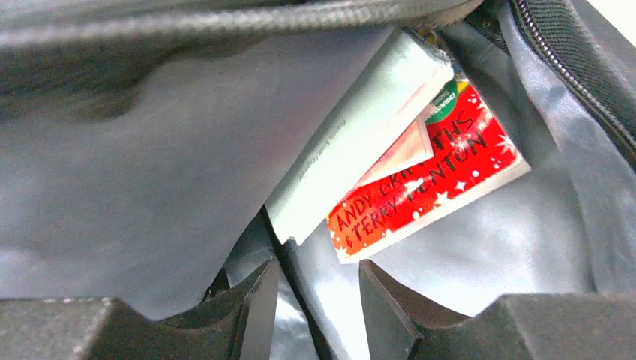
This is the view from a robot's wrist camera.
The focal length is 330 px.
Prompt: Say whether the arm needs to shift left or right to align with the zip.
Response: Right

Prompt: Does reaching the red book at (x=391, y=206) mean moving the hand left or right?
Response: Right

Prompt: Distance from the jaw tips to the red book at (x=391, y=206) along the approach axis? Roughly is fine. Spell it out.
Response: Six centimetres

